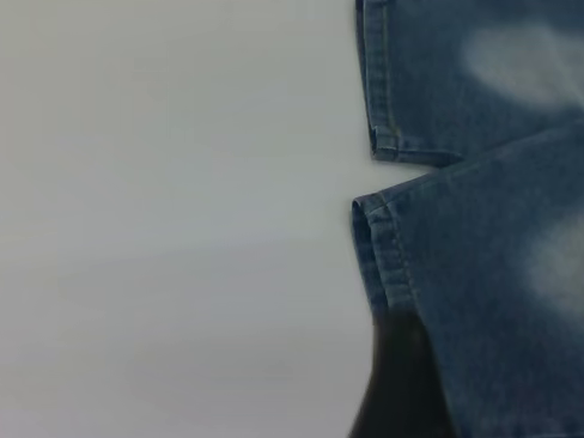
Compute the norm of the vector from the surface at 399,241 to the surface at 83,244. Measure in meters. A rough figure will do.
0.22
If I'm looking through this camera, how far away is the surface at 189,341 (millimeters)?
470
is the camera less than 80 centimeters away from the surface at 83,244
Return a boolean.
true
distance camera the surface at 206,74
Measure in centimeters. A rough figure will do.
60
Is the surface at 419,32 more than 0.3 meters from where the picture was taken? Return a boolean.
true
